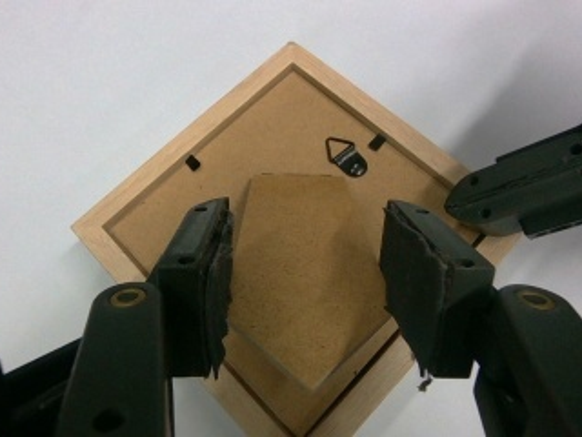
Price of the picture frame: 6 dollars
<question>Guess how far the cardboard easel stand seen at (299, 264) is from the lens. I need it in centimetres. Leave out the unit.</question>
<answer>10.1</answer>
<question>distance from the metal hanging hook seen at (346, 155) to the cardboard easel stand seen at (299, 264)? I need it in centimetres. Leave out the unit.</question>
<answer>6.8</answer>
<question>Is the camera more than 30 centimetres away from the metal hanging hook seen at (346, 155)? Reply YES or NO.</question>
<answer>NO</answer>
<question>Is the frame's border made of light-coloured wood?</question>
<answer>Yes, it is.</answer>
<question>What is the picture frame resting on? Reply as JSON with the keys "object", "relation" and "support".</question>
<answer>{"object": "picture frame", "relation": "on", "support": "white surface"}</answer>
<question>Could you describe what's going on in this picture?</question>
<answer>A wooden picture frame lies face down on a plain white surface, showing its brown backing board, a stand flap and a small black hanger. Dark gripper fingers reach in from the edges, with two of them on either side of the flap.</answer>
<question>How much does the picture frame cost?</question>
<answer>6 dollars</answer>
